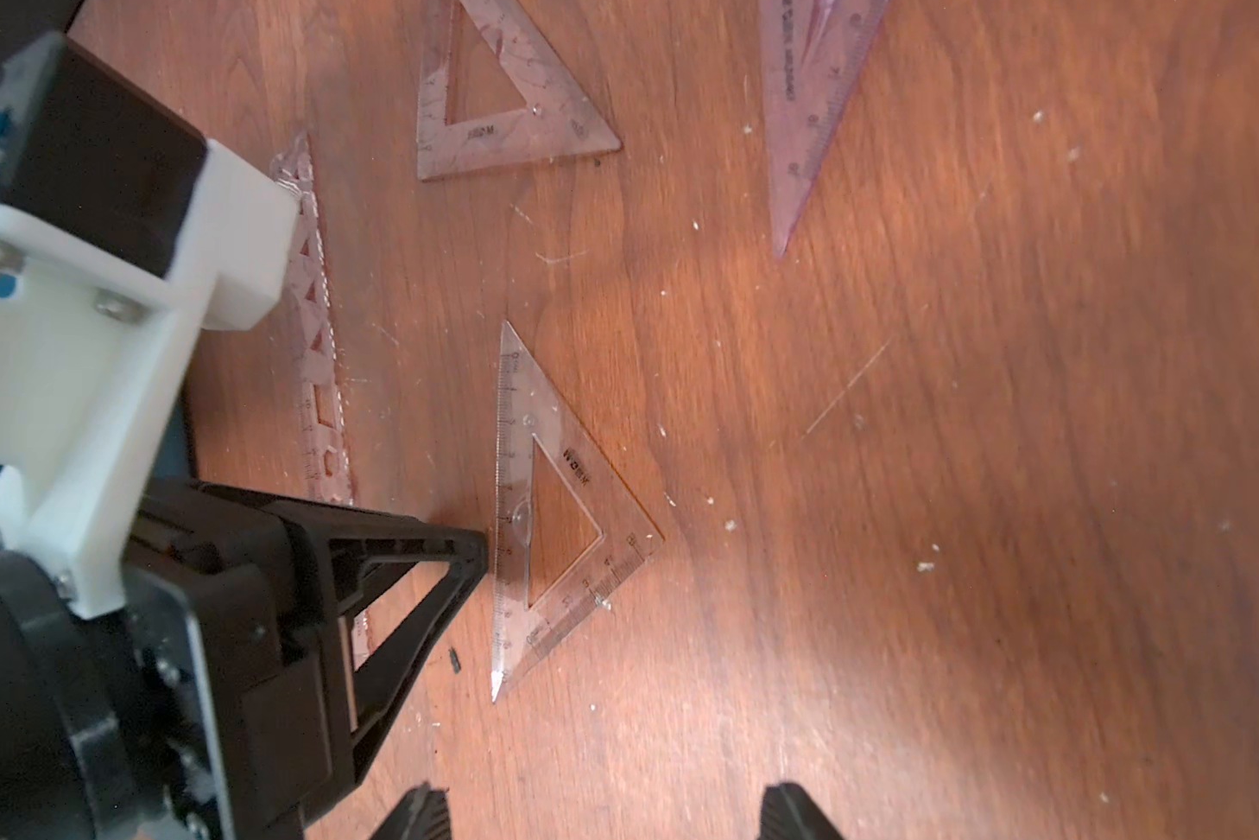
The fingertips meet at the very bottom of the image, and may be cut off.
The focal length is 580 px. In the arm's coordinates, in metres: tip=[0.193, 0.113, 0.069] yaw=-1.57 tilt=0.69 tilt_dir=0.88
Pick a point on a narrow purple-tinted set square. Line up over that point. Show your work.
Narrow purple-tinted set square: pixel (802, 117)
Where the gripper would land: (746, 699)
Offset right in the picture ≈ 0.012 m
Offset up in the picture ≈ 0.129 m
Picture right, in the arm's axes = (cos(yaw), sin(yaw)) = (cos(-1.57), sin(-1.57)) = (0.001, -1.000)
Picture up, in the arm's axes = (-sin(yaw), cos(yaw)) = (1.000, 0.001)
Move = offset right · picture right + offset up · picture up = 0.012 · (0.001, -1.000) + 0.129 · (1.000, 0.001) = (0.129, -0.012) m
Target = tip + move = (0.193, 0.113) + (0.129, -0.012) = (0.322, 0.101) m
Length of the move = √(0.129² + (-0.012)²) = 0.130 m
Lined up before the move (within 0.02 m)? 0.130 ≥ 0.02, so no
